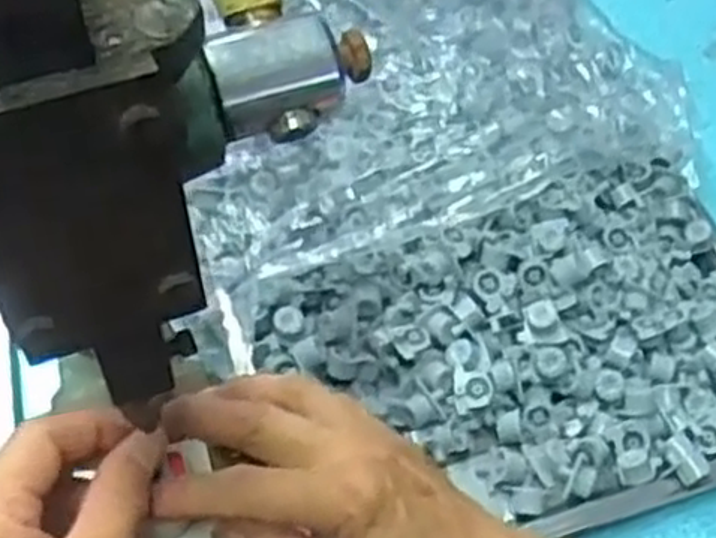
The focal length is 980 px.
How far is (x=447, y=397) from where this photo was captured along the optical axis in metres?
0.477

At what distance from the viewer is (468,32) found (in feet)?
2.005

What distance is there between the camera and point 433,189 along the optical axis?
520mm

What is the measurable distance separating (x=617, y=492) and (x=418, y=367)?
11.4cm

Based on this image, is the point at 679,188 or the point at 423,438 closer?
the point at 423,438

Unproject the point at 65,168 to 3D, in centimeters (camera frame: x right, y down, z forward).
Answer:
(-6.9, -2.3, 23.7)

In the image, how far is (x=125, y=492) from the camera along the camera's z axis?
0.366 meters

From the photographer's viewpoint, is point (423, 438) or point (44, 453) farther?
point (423, 438)

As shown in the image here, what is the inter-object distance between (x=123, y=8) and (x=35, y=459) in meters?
0.180

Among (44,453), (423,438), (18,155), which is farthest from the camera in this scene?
(423,438)

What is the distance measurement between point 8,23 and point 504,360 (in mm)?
321

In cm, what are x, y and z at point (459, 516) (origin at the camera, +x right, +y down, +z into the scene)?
(4.0, 9.9, 38.4)

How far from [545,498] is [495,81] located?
251mm

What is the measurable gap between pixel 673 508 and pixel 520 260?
14.6 cm

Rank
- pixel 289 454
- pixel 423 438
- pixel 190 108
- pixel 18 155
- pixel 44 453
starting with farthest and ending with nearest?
1. pixel 423 438
2. pixel 289 454
3. pixel 44 453
4. pixel 190 108
5. pixel 18 155

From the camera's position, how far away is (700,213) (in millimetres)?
556

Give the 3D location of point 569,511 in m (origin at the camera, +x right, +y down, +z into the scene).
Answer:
(0.102, 0.117, 0.461)

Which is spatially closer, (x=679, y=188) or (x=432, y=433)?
(x=432, y=433)

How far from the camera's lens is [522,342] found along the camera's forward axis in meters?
0.491

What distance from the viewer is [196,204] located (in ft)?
1.738

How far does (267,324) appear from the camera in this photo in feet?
1.629

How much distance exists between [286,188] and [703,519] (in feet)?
0.893

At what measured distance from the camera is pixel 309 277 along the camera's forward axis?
19.74 inches
